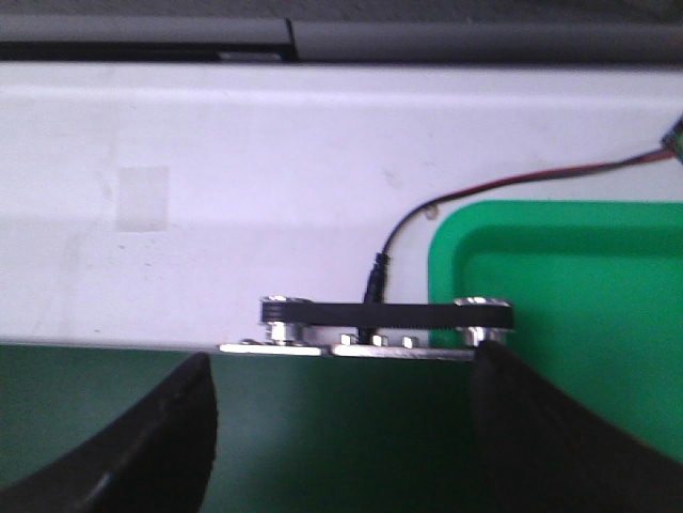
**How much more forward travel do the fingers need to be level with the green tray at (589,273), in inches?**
6.8 in.

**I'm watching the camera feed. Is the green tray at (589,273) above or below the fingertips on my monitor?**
Above.

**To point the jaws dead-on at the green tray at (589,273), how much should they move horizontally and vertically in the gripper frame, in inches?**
Right 5.3 in, down 1.9 in.

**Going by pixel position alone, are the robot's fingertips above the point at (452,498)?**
Yes.

